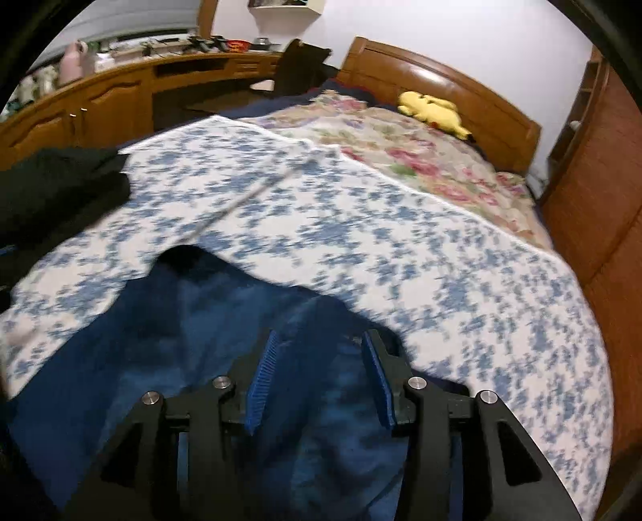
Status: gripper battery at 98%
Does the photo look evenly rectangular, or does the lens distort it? The wide-angle lens bends straight edges and leaves dark rounded corners.
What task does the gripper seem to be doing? Handling or folding clothing
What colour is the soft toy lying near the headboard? The soft toy is yellow.
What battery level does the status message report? 98%
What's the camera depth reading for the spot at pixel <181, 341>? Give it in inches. 7.6
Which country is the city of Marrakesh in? Marrakesh is in Morocco.
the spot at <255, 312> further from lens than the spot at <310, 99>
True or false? false
